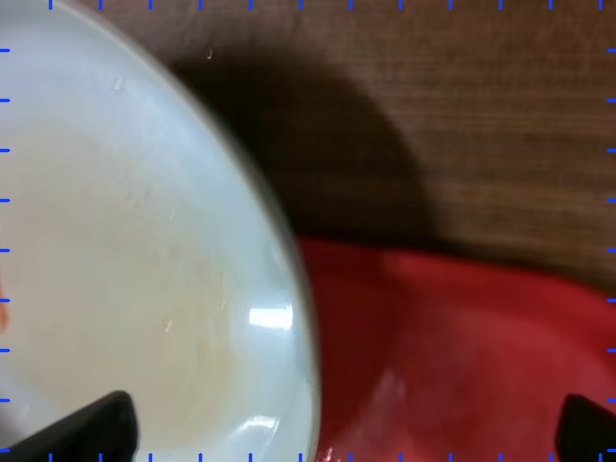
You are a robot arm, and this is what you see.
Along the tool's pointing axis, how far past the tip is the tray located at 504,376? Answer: 2.5 centimetres
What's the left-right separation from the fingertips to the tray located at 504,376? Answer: 4.3 centimetres right
